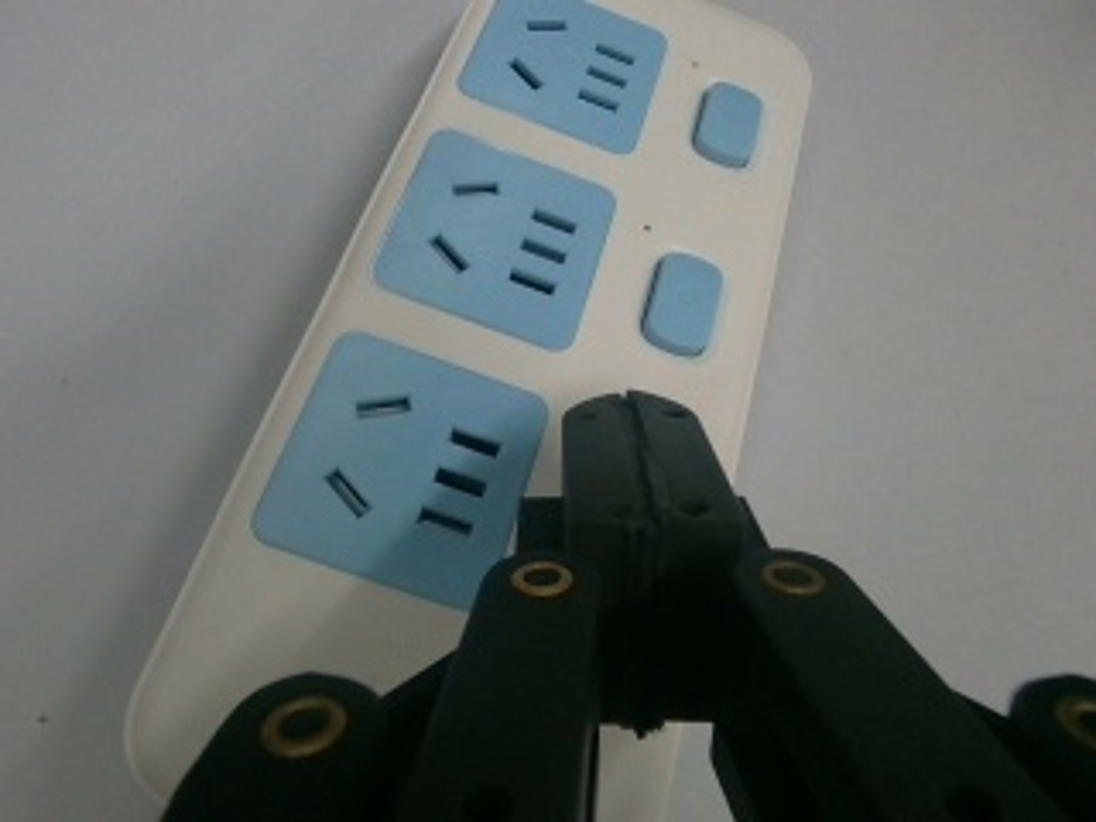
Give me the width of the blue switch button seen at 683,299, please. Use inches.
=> Close to 0.5in.
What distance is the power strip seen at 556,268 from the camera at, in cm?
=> It's 12.5cm away.
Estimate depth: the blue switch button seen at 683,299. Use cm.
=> Somewhere near 12.6cm.
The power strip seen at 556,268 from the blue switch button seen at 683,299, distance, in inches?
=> Somewhere around 0.9in.
